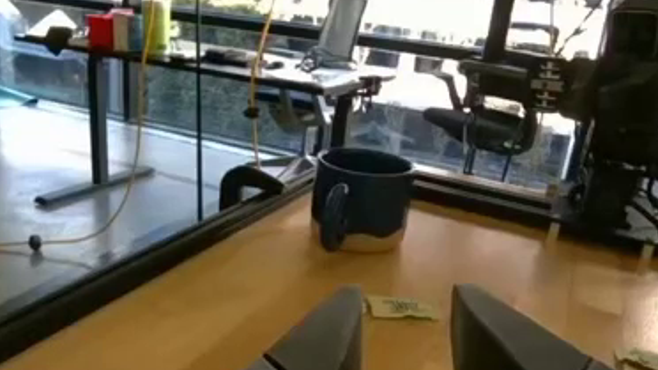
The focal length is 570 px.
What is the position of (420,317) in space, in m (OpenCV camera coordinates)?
(0.078, 0.114, 0.483)

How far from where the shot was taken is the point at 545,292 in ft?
1.83

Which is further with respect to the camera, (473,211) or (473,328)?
(473,211)

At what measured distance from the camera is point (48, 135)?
3964mm

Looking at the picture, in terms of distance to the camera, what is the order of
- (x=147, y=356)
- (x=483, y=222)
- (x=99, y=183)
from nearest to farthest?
1. (x=147, y=356)
2. (x=483, y=222)
3. (x=99, y=183)

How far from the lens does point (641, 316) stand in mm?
530

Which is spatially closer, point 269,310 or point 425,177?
point 269,310

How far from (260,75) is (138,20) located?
0.63 meters

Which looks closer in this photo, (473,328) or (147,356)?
(473,328)

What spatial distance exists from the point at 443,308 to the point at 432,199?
12.05 inches

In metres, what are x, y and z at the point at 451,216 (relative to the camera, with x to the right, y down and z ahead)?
(0.160, 0.042, 0.741)

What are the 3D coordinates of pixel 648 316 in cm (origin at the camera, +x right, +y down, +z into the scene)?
(30.4, 12.5, 53.1)

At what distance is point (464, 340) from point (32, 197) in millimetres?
3262

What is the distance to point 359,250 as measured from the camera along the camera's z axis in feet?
1.96

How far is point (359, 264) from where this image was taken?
22.52 inches

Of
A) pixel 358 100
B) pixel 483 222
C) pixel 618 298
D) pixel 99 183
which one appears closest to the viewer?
pixel 618 298

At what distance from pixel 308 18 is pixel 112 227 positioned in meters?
1.67

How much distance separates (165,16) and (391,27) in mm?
1374

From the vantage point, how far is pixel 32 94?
4436 millimetres

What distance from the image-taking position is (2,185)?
120.53 inches

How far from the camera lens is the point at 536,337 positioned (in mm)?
79

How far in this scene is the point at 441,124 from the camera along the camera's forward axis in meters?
3.08

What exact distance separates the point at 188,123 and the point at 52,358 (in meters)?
3.61
